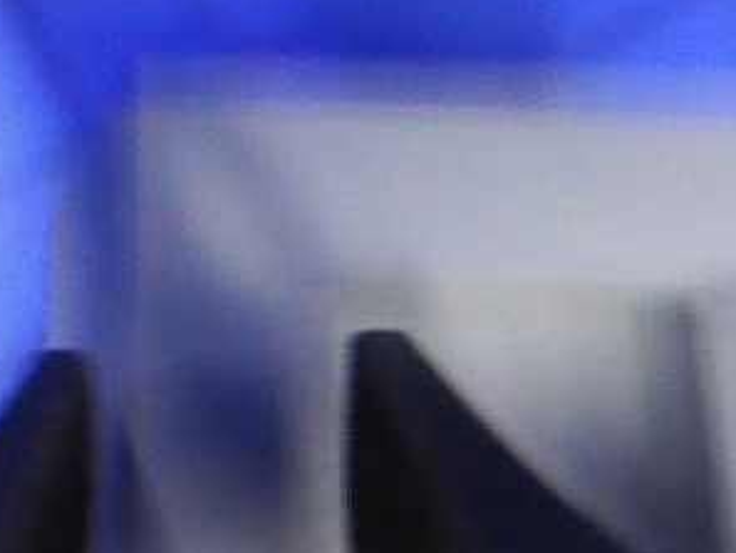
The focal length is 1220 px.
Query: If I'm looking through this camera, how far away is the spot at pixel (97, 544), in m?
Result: Maybe 0.137 m.
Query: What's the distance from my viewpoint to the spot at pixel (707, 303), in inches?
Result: Its depth is about 6.4 in.
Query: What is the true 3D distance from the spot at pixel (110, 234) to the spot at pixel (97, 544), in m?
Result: 0.055 m
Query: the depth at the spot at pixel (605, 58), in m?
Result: 0.245 m.
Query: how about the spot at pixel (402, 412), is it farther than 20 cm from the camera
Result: No.
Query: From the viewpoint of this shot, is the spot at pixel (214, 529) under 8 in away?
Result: Yes.
